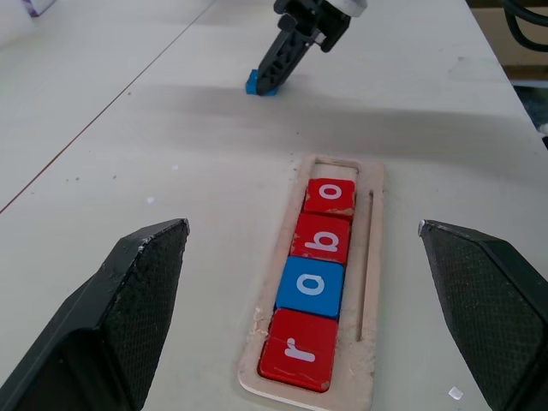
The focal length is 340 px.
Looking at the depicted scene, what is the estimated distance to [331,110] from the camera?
0.998 feet

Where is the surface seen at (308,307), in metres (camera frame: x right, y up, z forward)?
(0.017, -0.050, 0.166)

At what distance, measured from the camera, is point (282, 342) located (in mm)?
155

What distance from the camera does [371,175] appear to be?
23.9 centimetres

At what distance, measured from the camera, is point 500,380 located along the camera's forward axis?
6.8 cm

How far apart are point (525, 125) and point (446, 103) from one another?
67 millimetres

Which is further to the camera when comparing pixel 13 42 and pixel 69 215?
pixel 13 42

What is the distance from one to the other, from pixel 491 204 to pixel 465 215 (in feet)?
0.07

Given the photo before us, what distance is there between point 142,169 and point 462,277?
231mm

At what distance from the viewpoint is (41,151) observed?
0.889ft

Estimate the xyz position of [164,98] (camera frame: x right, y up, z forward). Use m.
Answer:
(-0.107, 0.105, 0.325)

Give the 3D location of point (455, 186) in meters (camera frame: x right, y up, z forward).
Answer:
(0.128, 0.014, 0.236)

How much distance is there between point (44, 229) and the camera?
0.21 metres

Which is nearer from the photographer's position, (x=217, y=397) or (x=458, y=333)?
(x=458, y=333)

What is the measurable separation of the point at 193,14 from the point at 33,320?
0.47m

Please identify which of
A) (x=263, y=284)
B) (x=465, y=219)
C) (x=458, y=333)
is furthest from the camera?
(x=465, y=219)

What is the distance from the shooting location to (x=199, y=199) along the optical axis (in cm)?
23.1

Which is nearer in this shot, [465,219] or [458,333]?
[458,333]

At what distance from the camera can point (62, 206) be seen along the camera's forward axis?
22.9 cm

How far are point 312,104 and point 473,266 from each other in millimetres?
258

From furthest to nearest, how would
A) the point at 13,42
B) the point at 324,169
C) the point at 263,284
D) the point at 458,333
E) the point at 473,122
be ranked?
1. the point at 13,42
2. the point at 473,122
3. the point at 324,169
4. the point at 263,284
5. the point at 458,333

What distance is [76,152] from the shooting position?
27.0 cm

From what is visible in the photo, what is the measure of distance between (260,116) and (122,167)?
0.404 ft
